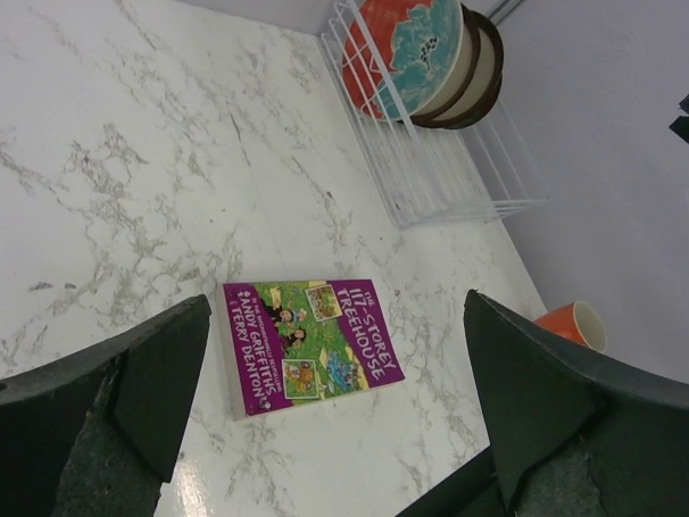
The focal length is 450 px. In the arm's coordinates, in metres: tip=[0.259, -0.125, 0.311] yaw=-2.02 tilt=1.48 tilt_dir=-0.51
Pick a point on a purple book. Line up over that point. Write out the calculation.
Purple book: at (303, 341)
Where the gripper would land: (139, 439)
Offset right in the image ≈ 0.135 m
Offset up in the image ≈ 0.105 m
Image right, in the arm's axes = (cos(yaw), sin(yaw)) = (cos(-2.02), sin(-2.02)) = (-0.434, -0.901)
Image up, in the arm's axes = (-sin(yaw), cos(yaw)) = (0.901, -0.434)
Move = offset right × image right + offset up × image up = 0.135 × (-0.434, -0.901) + 0.105 × (0.901, -0.434) = (0.036, -0.167) m
Goal = tip + move = (0.259, -0.125) + (0.036, -0.167) = (0.295, -0.292) m
Length of the move = √(0.036² + (-0.167)²) = 0.171 m
Lined up already (within 0.02 m)? 0.171 ≥ 0.02, so no
